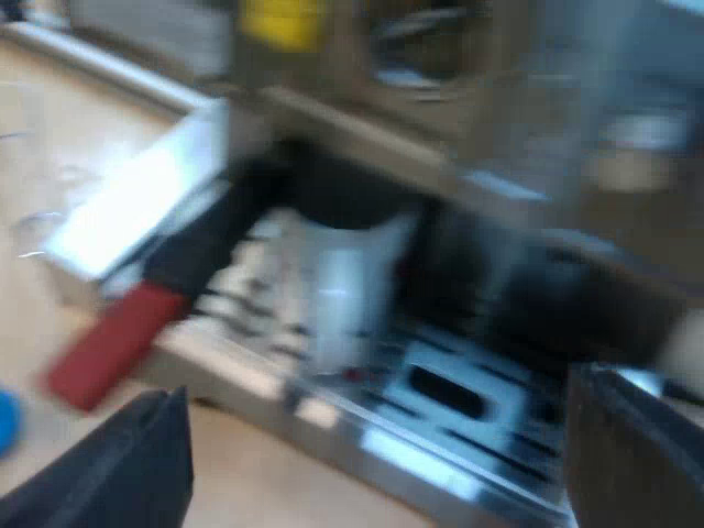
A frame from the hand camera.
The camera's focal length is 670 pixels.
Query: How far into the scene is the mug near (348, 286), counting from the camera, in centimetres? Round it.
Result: Its depth is about 35 centimetres.
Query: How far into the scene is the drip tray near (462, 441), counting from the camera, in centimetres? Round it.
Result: Its depth is about 37 centimetres.
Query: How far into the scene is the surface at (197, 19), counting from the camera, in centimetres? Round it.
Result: Its depth is about 23 centimetres.
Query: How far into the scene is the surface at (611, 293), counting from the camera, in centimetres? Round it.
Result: Its depth is about 39 centimetres.
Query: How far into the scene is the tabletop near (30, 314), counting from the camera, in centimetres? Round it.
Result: Its depth is about 46 centimetres.
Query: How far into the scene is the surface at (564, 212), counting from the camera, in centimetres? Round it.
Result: Its depth is about 23 centimetres.
